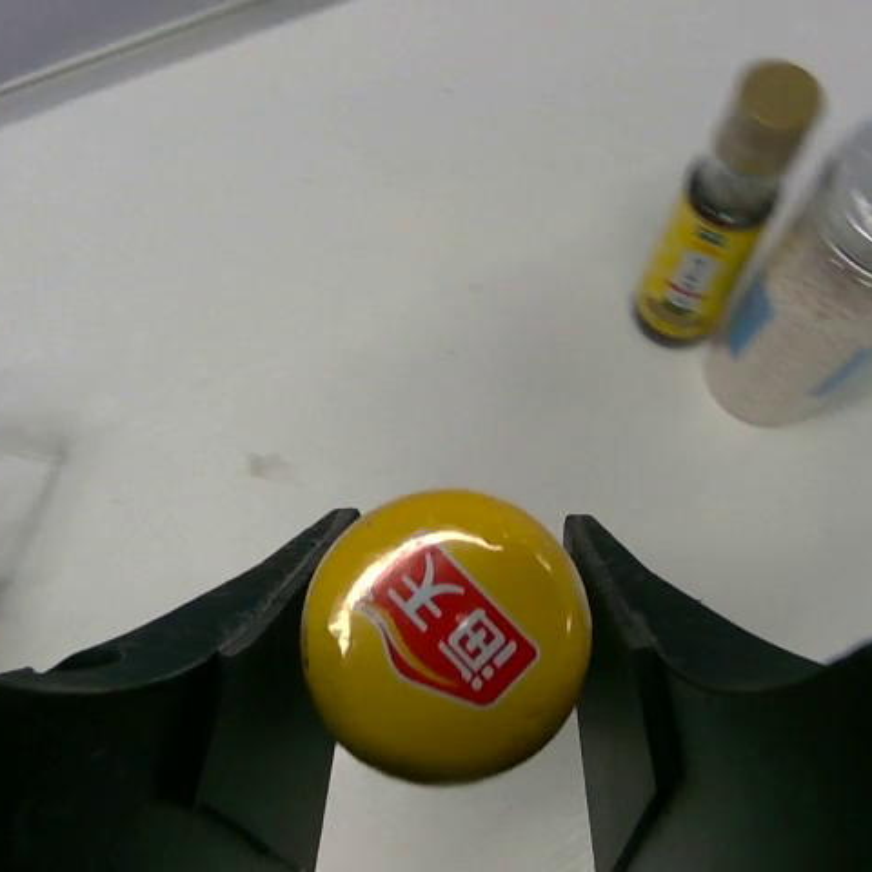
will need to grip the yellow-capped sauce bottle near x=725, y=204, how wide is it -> 1.3 inches.
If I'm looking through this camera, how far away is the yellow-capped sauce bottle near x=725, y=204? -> 10.2 inches.
